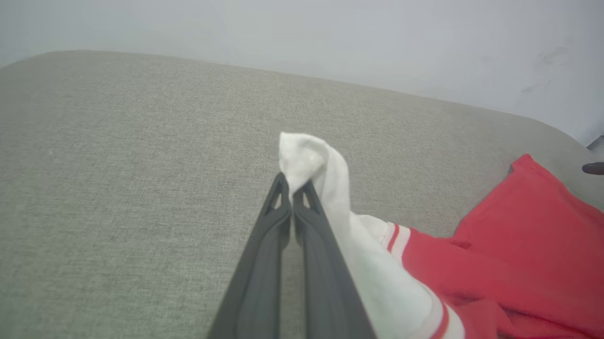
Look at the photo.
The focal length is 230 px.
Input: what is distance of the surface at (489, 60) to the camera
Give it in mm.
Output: roughly 580 millimeters
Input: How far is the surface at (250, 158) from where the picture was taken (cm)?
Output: roughly 21.5 centimeters
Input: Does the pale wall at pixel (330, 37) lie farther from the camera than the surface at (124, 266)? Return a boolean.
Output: true
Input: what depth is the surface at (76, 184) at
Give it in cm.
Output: roughly 16.6 centimeters
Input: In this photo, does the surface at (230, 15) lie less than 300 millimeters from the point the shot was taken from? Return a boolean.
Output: false
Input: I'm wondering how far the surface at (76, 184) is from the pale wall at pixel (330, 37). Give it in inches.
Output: roughly 20.5 inches
